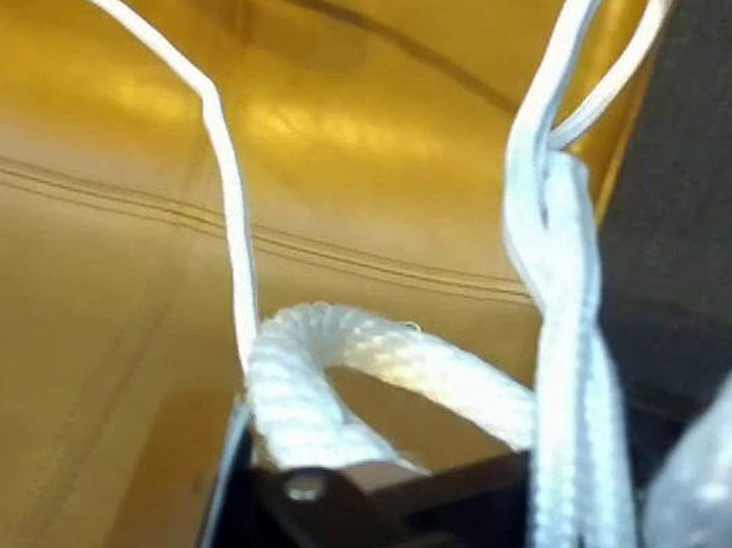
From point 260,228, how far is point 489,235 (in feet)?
0.40

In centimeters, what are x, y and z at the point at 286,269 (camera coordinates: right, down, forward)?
(-4.0, -0.2, 52.3)

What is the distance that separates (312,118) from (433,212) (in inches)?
3.11

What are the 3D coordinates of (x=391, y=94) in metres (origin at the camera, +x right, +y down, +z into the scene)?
(0.014, -0.090, 0.510)

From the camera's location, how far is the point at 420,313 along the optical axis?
0.51 metres

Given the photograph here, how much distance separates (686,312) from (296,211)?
0.91 m

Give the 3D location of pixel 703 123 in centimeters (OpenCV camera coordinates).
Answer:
(41.3, -18.4, 120.7)

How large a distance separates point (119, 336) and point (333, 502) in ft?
1.26

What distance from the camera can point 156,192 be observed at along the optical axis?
539mm

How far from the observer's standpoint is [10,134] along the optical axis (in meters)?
0.54

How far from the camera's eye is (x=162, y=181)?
1.770ft

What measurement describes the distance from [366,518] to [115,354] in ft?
1.25

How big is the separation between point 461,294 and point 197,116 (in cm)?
16.5

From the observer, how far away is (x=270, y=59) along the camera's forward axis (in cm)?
51.3

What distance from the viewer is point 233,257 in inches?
20.56

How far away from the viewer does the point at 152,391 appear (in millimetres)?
461

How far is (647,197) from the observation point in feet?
4.16

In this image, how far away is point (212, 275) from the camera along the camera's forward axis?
1.697 feet
